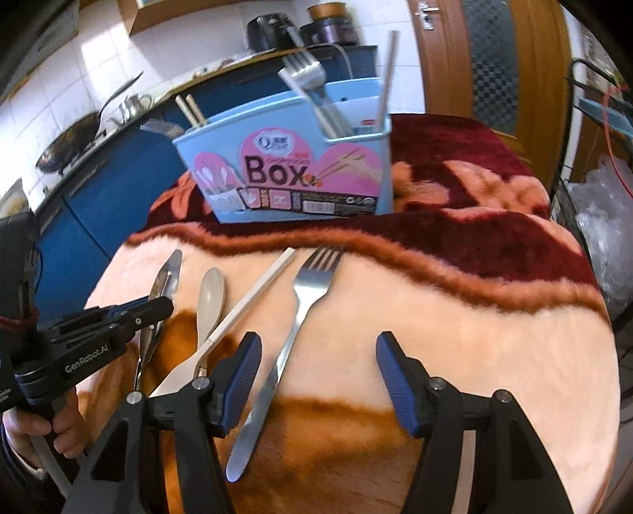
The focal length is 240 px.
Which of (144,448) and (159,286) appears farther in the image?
(159,286)

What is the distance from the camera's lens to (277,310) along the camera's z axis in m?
0.153

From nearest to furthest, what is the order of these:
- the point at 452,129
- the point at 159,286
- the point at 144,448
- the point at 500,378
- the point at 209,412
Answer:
the point at 144,448, the point at 209,412, the point at 500,378, the point at 159,286, the point at 452,129

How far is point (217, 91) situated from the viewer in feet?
1.881

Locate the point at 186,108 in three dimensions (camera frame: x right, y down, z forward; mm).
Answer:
(-138, -175, 184)

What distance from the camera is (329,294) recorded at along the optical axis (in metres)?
0.151

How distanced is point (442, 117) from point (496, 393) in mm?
451

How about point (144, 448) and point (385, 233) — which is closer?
point (144, 448)

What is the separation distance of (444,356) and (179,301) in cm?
19.9

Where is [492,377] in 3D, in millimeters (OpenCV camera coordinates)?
(91, 53, 93)

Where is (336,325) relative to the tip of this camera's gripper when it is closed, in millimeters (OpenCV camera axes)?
(10, -7, 8)

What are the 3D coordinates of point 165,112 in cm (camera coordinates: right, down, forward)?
(-45.2, -48.5, 49.7)

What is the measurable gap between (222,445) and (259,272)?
0.404 ft

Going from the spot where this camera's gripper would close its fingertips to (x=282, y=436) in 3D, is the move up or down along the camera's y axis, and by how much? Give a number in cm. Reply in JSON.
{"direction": "down", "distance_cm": 4.6}

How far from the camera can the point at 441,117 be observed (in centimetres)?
33.0

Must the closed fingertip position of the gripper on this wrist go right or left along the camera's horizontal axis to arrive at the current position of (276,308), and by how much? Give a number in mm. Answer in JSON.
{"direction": "left", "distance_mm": 27}

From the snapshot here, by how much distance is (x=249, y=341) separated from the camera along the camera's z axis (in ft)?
0.353

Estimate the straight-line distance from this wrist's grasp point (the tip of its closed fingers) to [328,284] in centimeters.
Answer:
3.8

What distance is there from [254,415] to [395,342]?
83mm

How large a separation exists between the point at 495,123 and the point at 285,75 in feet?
4.294

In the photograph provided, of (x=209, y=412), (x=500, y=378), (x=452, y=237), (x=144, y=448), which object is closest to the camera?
(x=144, y=448)

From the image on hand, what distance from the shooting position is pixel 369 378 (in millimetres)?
114

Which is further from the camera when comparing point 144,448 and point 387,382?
point 387,382

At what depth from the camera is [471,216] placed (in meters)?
0.160

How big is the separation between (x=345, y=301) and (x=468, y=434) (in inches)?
4.14

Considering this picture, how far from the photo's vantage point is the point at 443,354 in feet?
0.361

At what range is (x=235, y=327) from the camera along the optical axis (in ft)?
0.499
